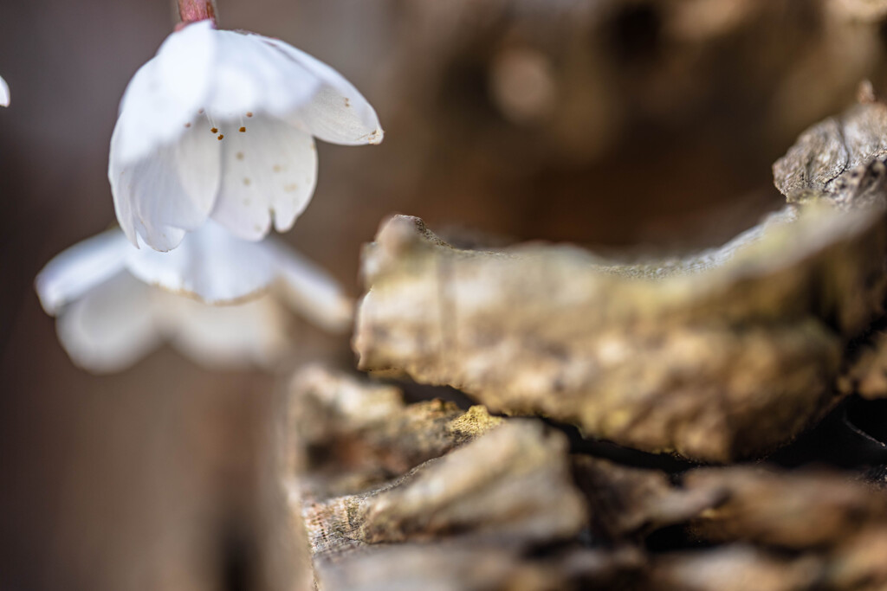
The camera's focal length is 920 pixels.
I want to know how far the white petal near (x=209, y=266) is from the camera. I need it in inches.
3.1 in
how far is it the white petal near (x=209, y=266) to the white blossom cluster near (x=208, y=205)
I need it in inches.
0.4 in
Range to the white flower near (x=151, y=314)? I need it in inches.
3.9 in
